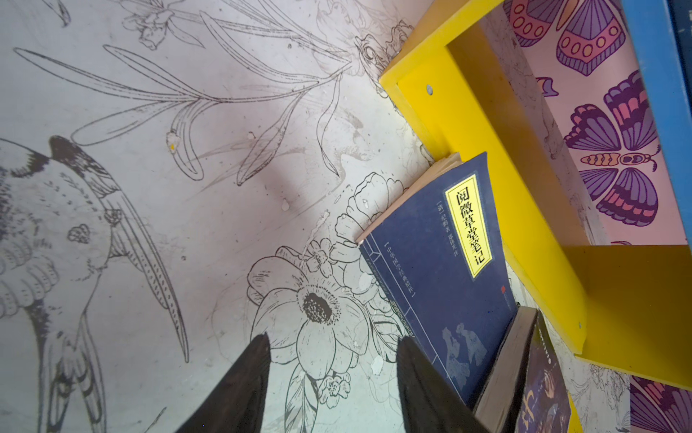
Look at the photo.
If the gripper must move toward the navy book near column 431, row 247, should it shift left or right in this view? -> right
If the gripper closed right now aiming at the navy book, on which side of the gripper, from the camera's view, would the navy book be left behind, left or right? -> right
